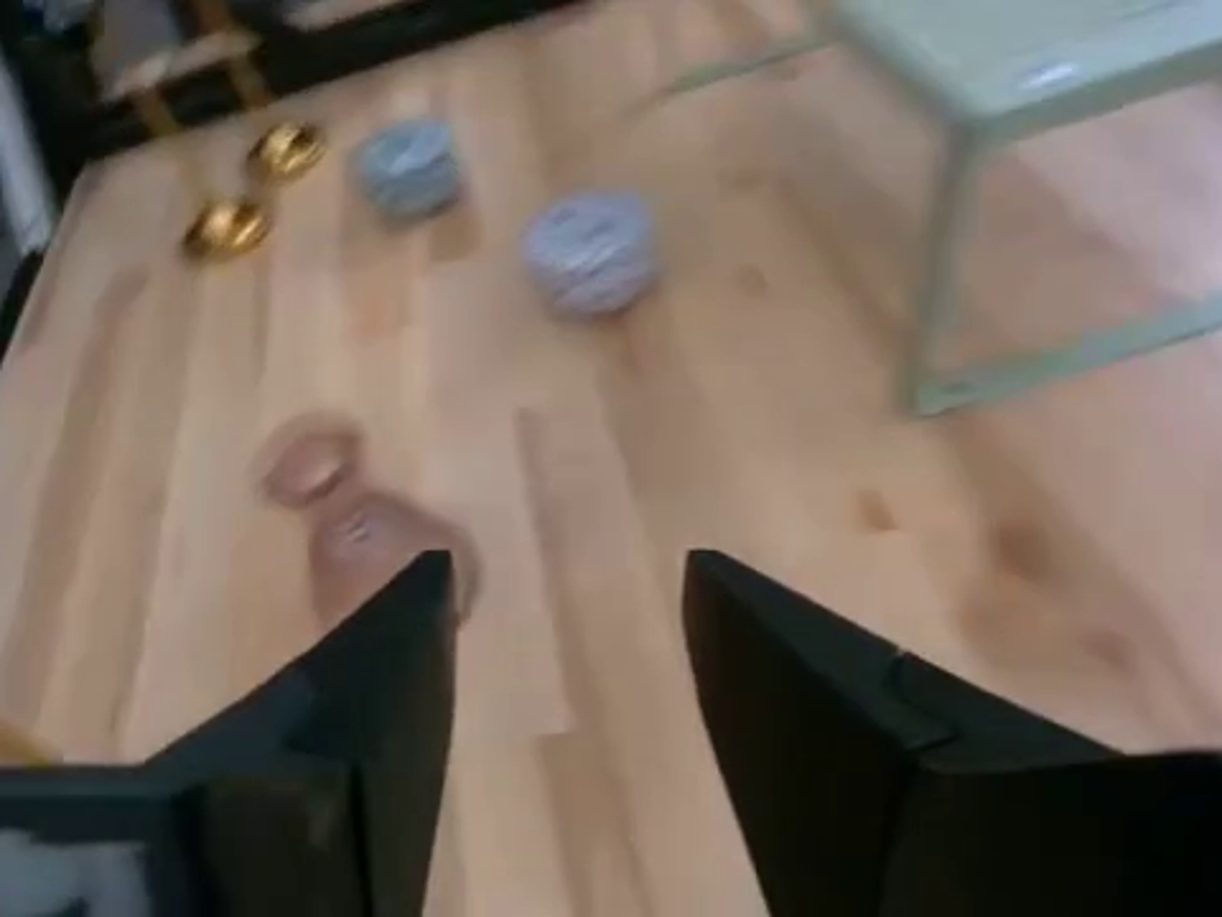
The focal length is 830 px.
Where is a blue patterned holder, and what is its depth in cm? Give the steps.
Position in the image: (589, 243)
Opposite edges: (528, 265), (652, 245)
Apparent span = √((652 − 528)² + (265 − 245)²) = 126 px
Actual span ≈ 5.9 cm
Distance = focal length × actual span / apparent span = 830 × 5.9 / 126 = 38.9 cm
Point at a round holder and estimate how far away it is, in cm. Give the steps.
Position in the image: (406, 156)
Opposite edges: (397, 123), (420, 215)
Apparent span = √((420 − 397)² + (215 − 123)²) = 95 px
Actual span ≈ 5.8 cm
Distance = focal length × actual span / apparent span = 830 × 5.8 / 95 = 50.7 cm
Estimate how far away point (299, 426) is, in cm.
42.1
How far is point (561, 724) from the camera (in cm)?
29.0
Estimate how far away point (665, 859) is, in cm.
25.5
